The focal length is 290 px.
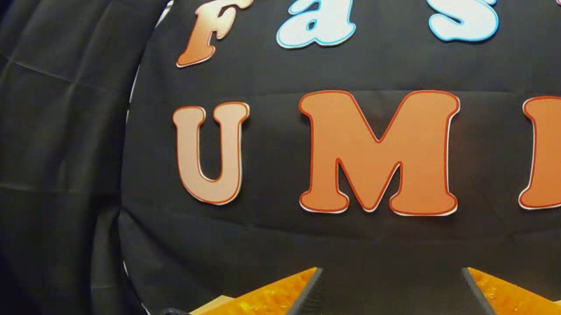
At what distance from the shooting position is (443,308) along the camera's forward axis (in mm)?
579

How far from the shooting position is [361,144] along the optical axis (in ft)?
2.037

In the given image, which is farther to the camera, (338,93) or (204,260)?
(204,260)

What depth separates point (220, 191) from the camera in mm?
802

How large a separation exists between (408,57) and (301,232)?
567mm

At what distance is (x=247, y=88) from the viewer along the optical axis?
2.535 feet

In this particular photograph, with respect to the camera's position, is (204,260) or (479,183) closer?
(479,183)

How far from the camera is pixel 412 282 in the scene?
1.987 feet

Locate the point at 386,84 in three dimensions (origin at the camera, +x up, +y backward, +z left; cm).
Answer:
(19.7, -60.0, -23.9)

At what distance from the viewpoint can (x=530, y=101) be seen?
0.448 m

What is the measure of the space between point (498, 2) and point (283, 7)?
636 mm

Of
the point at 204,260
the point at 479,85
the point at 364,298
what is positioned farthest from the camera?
the point at 204,260

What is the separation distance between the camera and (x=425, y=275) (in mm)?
589

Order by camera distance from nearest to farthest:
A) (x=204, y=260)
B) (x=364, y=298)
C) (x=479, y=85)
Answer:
(x=479, y=85), (x=364, y=298), (x=204, y=260)

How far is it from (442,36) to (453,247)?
60.6cm

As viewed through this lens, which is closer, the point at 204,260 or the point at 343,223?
the point at 343,223

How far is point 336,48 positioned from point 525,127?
532mm

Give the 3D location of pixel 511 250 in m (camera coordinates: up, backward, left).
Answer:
(-0.289, -0.490, -0.549)

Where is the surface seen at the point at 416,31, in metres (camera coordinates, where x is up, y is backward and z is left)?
(0.364, -0.571, -0.310)

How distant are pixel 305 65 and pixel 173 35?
2.081 ft

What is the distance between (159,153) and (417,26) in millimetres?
905

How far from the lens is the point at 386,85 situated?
0.600m

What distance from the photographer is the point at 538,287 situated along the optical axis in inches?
17.93
